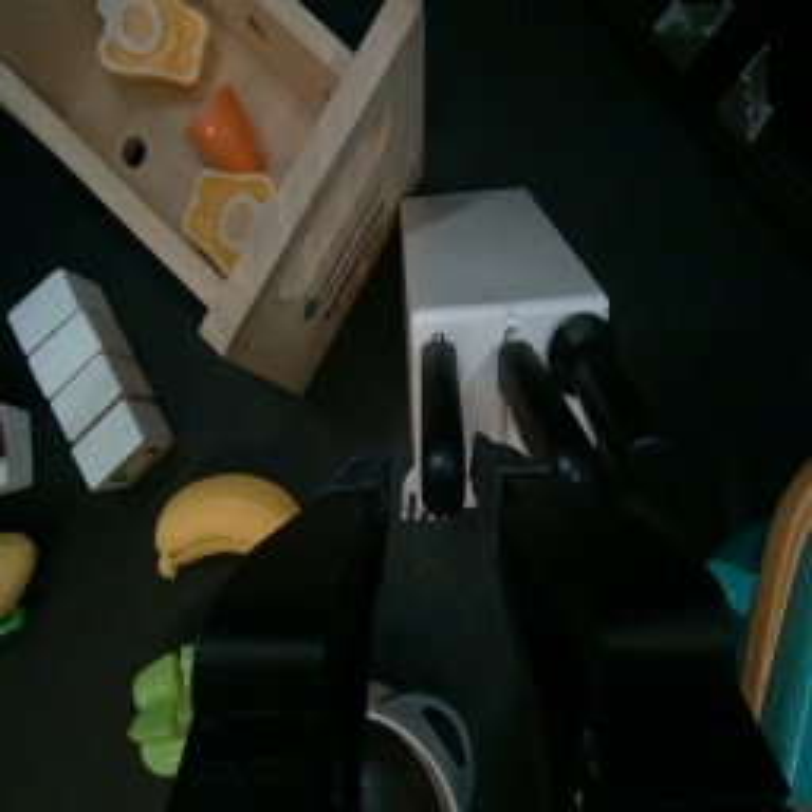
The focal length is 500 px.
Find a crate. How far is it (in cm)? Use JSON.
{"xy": [274, 144], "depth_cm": 30.6}
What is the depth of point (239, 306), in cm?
18.4
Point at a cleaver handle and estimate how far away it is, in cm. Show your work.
Position in the image: (439, 407)
Endpoints: (444, 340), (444, 515)
Span in pixels = 515 - 340 = 175 px
Actual span: about 5.2 cm
Distance from the camera = focal length * actual span / span in pixels = 500 * 5.2 / 175 = 14.9 cm
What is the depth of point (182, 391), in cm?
31.0
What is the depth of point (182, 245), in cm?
24.3
